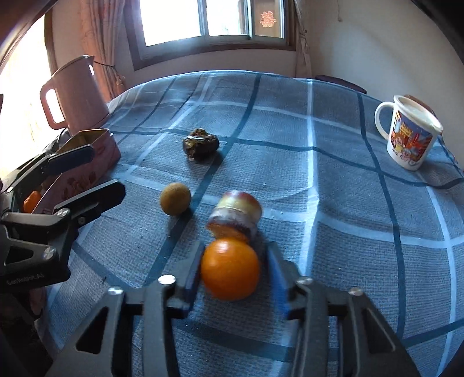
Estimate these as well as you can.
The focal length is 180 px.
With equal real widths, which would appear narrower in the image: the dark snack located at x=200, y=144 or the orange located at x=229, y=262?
the dark snack
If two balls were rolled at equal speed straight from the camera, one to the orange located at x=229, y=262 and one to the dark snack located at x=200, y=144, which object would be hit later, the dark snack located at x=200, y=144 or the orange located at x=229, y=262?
the dark snack
